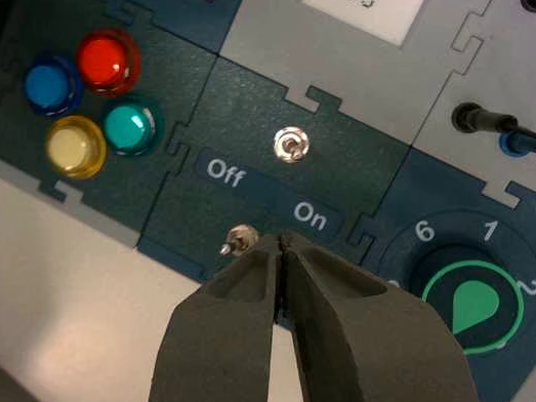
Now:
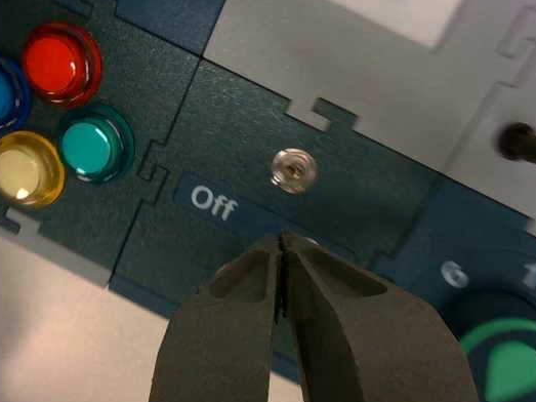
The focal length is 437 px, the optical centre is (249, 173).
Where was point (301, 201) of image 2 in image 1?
[298, 170]
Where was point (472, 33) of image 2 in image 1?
[430, 33]
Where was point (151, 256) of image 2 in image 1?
[173, 220]
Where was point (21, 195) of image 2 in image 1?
[69, 167]
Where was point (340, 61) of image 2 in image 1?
[327, 56]
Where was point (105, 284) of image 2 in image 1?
[134, 246]
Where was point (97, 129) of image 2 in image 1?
[134, 113]
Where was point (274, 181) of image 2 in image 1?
[275, 153]
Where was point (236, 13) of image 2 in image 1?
[245, 21]
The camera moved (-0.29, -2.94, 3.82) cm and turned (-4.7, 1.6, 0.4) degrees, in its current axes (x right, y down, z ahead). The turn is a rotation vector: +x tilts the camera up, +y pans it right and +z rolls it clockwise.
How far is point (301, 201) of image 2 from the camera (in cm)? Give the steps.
Match in image 1: (298, 170)
Lens distortion: small
With the camera's turn undone = (298, 170) rotated by (4.7, -1.6, -0.4) degrees = (286, 134)
Disparity in y = 134 − 201 = -67 px
Pixels from centre = 134 − 173 = -39 px
Depth = (focal length × move down − pixels from centre × move ahead) / disparity = (437 × (-2.94) − (-39) × 3.82) / (-67) = (-1284.78 − (-148.98)) / (-67) = -1135.8 / (-67) = 17.0 cm
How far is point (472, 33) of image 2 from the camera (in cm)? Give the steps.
Match in image 1: (430, 33)
Lens distortion: small
With the camera's turn undone = (430, 33) rotated by (4.7, -1.6, -0.4) degrees = (420, -7)
Disparity in x = 420 − 472 = -52 px
Pixels from centre = 420 − 249 = 171 px
Depth = (focal length × move right − pixels from centre × move ahead) / disparity = (437 × (-0.29) − 171 × 3.82) / (-52) = (-126.73 − 653.22) / (-52) = -779.95 / (-52) = 15.0 cm
